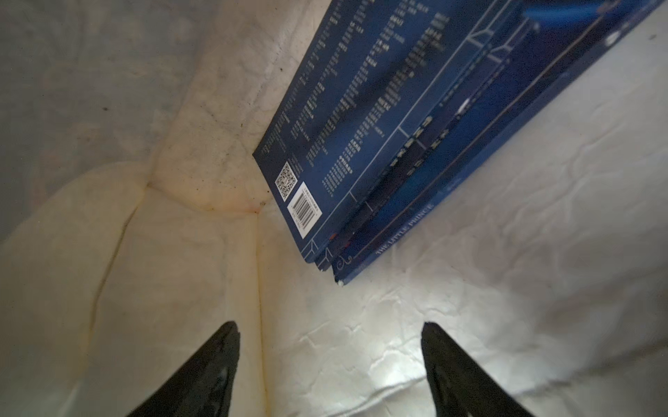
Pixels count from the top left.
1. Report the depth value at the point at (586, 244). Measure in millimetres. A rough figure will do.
96 millimeters
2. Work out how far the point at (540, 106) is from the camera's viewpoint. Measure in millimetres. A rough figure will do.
106 millimeters
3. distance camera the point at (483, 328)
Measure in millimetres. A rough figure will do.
115 millimeters
